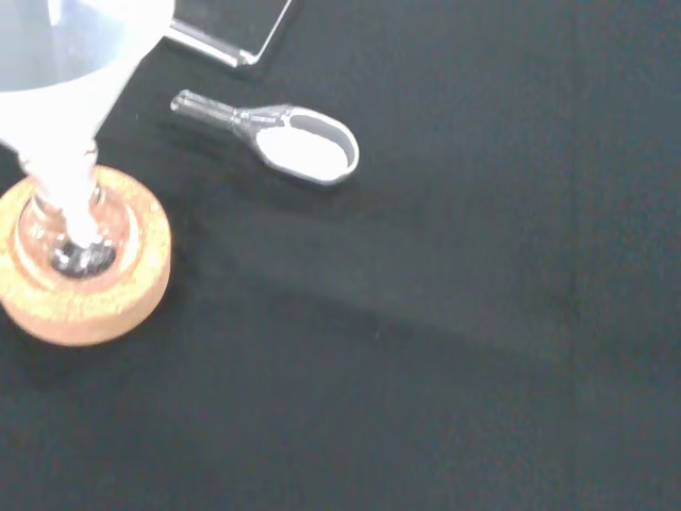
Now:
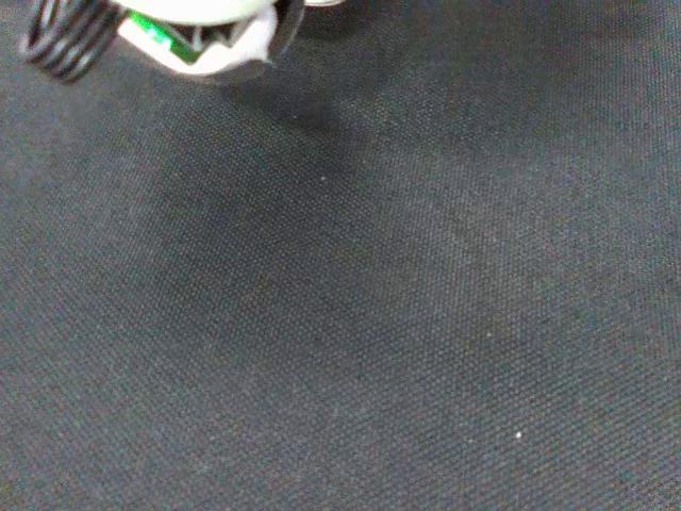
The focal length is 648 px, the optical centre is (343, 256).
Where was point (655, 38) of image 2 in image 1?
[438, 211]
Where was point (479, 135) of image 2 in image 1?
[378, 240]
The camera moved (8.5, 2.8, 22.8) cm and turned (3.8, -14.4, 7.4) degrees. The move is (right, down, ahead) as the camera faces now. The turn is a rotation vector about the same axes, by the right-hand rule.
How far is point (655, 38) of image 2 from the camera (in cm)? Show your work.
Match in image 1: (438, 211)
Lens distortion: small
Corrected for the turn = (438, 211) rotated by (-3.8, 14.4, -7.4) degrees = (609, 229)
Shift in y = 229 - 38 = 191 px
Pixels from centre = 229 - 256 = -27 px
Depth = (focal length × move down - pixels from centre × move ahead) / shift = (648 × 2.8 - (-27) × 22.8) / 191 = (1814.4 - (-615.6)) / 191 = 2430 / 191 = 12.7 cm
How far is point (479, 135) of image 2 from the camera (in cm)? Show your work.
Match in image 1: (378, 240)
Lens distortion: small
Corrected for the turn = (378, 240) rotated by (-3.8, 14.4, -7.4) degrees = (547, 268)
Shift in y = 268 - 135 = 133 px
Pixels from centre = 268 - 256 = 12 px
Depth = (focal length × move down - pixels from centre × move ahead) / shift = (648 × 2.8 - 12 × 22.8) / 133 = (1814.4 - 273.6) / 133 = 1540.8 / 133 = 11.6 cm
